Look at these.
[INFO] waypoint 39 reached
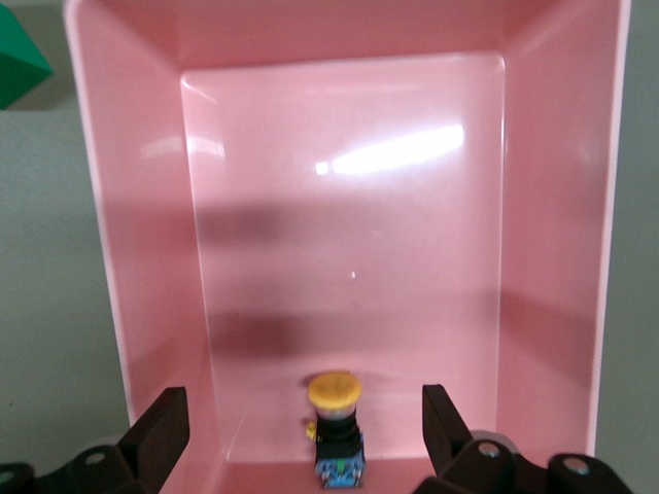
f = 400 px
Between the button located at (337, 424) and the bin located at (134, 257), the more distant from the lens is the button.
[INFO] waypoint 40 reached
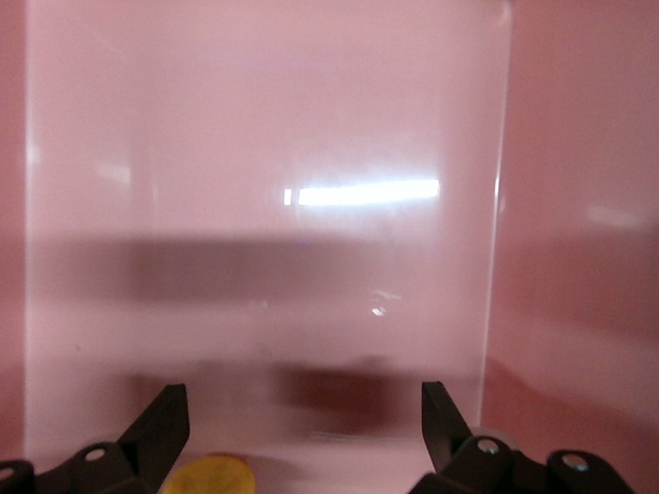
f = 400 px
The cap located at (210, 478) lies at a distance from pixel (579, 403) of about 158 millimetres.
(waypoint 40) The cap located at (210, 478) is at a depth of 182 millimetres.
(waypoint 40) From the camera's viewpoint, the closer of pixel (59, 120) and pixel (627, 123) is pixel (627, 123).
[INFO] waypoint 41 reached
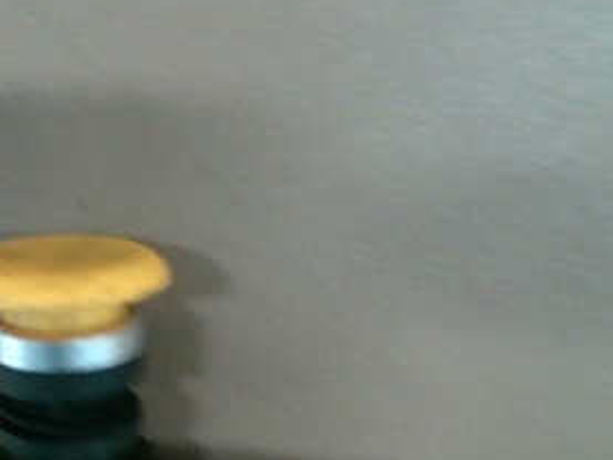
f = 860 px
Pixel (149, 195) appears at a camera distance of 168 millimetres.
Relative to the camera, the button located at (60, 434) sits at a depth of 148 millimetres.
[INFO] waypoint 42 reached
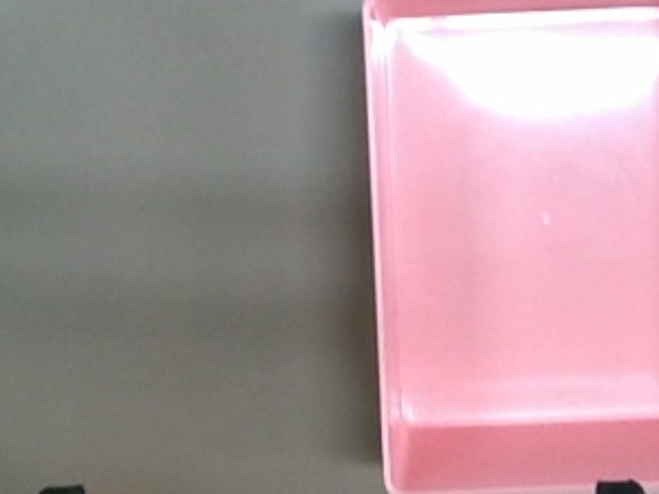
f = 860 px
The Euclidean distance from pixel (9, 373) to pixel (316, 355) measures 233 millimetres.
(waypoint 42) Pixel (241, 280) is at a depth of 645 millimetres.
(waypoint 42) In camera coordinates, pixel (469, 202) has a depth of 617 millimetres.
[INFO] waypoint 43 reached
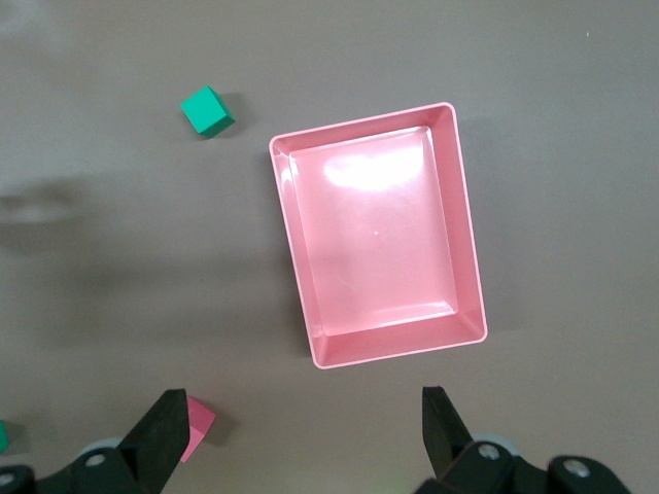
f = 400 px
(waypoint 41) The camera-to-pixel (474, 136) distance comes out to 171 millimetres.
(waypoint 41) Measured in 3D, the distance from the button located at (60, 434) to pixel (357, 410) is 62 millimetres.
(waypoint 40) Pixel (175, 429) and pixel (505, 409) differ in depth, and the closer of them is pixel (175, 429).
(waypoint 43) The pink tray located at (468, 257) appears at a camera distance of 548 millimetres.
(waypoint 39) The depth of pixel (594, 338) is 202 millimetres.
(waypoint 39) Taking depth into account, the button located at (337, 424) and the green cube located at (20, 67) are 317 millimetres apart.
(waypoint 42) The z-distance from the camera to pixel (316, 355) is 650 millimetres.
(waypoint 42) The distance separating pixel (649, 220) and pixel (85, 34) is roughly 428 millimetres.
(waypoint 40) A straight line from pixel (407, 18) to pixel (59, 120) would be 164 millimetres long.
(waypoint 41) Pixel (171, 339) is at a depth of 173 millimetres.
